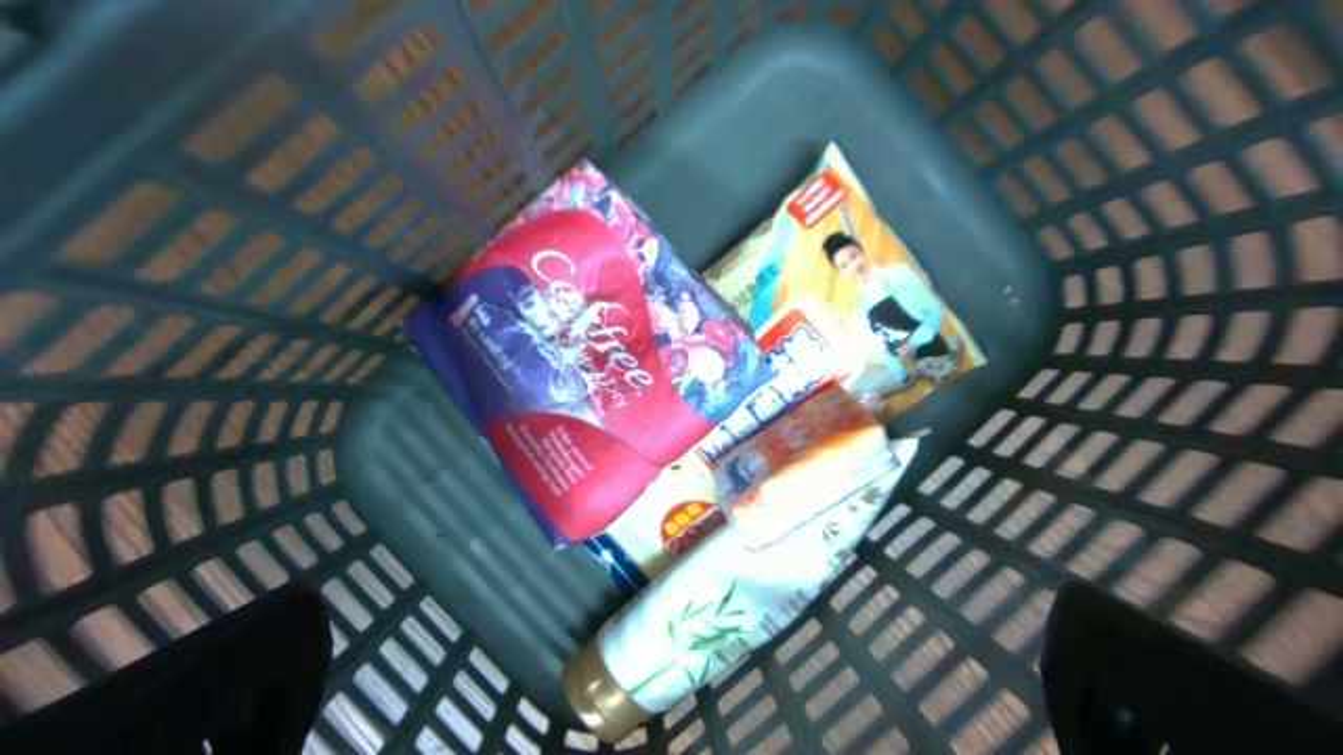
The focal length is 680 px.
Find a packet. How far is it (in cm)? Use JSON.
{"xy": [823, 275], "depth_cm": 32.0}
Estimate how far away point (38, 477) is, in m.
0.19
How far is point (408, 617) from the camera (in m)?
0.32
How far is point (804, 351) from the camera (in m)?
0.33
